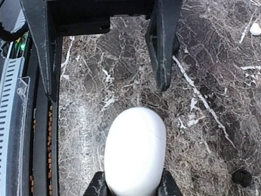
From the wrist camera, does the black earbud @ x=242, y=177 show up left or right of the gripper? right
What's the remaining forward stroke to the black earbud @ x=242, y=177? 3.4 in
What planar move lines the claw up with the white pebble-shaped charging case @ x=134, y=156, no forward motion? right 0.0 in, up 1.0 in
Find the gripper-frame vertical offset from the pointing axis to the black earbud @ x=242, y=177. down 5.2 in
